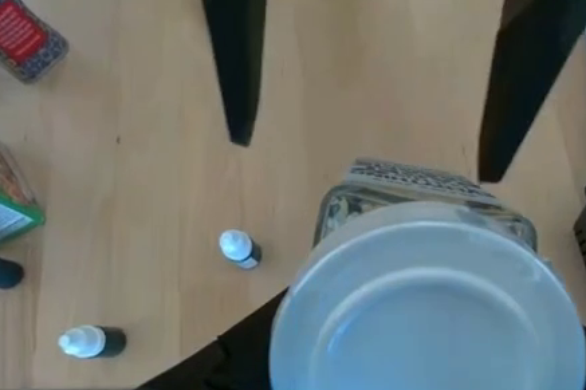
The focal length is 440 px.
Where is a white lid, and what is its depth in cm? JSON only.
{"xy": [429, 342], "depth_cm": 5.5}
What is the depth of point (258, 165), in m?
0.314
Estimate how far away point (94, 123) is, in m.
0.324
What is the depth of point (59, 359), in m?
0.277
